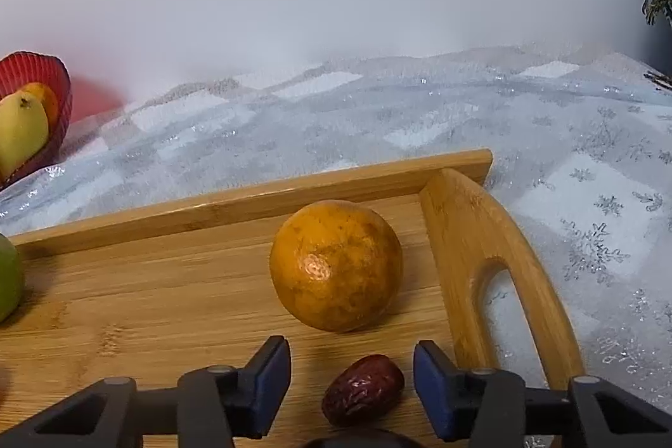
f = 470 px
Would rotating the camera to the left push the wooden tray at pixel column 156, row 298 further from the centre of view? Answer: no
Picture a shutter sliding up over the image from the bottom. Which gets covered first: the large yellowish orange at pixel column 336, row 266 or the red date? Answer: the red date
